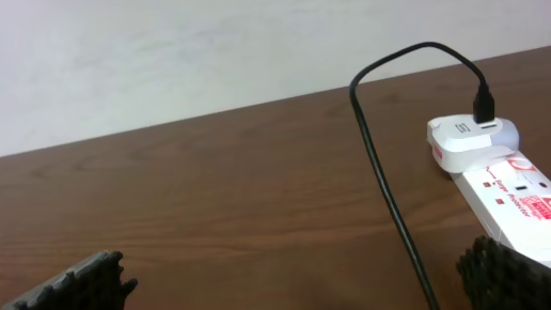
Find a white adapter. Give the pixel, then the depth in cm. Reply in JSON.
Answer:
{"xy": [469, 139], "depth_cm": 30.0}

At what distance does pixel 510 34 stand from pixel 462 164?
15.22 inches

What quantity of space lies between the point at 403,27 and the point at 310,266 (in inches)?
17.06

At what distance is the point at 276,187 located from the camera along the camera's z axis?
1.335ft

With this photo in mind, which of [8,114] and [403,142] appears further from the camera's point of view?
[8,114]

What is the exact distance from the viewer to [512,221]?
25.6 centimetres

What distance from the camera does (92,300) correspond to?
0.084 meters

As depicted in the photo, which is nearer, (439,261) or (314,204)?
(439,261)

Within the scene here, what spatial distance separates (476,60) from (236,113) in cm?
41.4

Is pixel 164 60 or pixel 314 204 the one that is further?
pixel 164 60

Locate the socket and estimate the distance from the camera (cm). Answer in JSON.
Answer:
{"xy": [532, 201], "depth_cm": 26.5}

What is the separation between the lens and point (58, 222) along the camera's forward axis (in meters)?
0.464

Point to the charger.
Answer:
(393,201)

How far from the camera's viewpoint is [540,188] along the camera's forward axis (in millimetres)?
275

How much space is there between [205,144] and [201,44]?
176mm

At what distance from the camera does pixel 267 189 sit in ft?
1.335

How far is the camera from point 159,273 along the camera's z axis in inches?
13.38

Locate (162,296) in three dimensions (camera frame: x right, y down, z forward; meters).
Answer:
(-0.101, 0.127, 0.313)

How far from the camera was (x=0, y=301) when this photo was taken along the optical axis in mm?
363

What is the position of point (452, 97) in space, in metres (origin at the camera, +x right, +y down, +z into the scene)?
(0.246, -0.080, 0.474)
